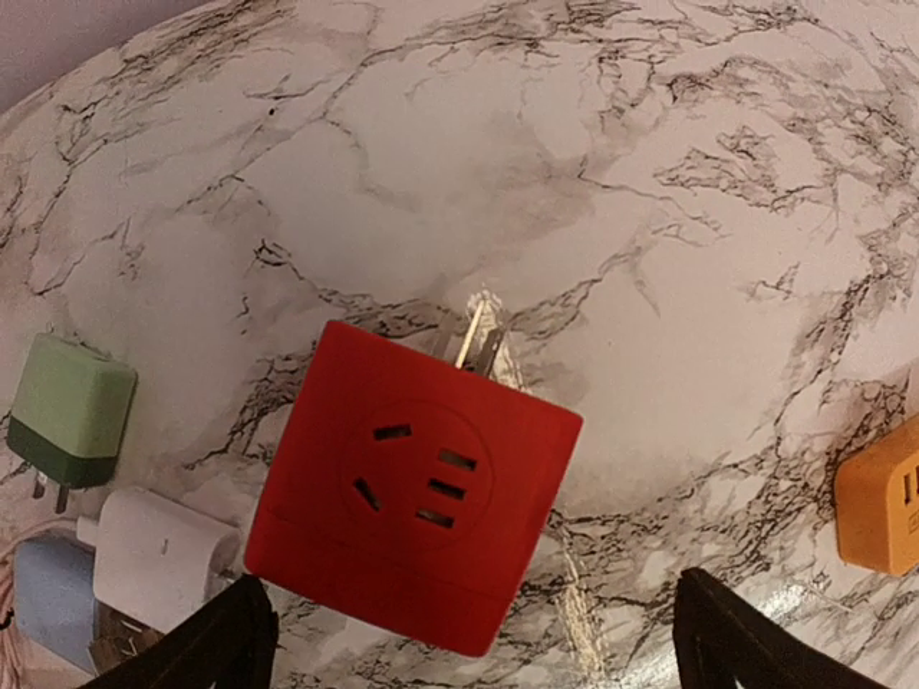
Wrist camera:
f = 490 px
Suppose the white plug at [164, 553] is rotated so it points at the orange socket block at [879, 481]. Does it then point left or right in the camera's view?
right
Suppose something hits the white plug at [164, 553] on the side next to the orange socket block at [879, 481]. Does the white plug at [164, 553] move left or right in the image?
left
